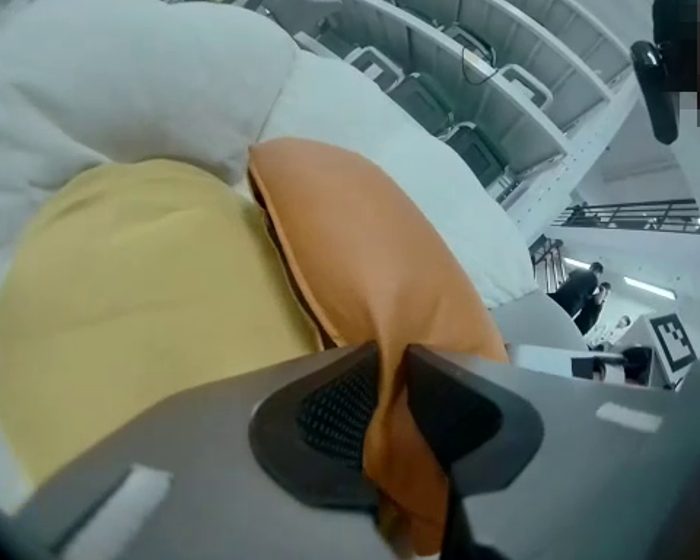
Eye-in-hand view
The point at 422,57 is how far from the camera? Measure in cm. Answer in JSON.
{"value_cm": 75.3}

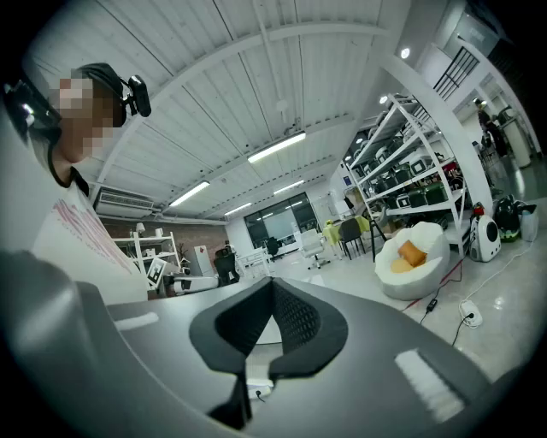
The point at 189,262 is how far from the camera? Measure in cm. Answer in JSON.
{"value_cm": 327.3}

